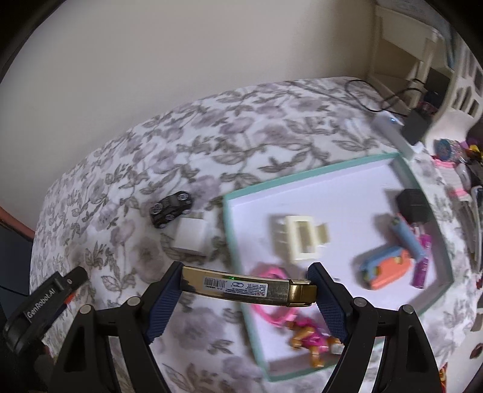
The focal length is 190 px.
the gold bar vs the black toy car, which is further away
The black toy car.

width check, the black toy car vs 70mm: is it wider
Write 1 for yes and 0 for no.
0

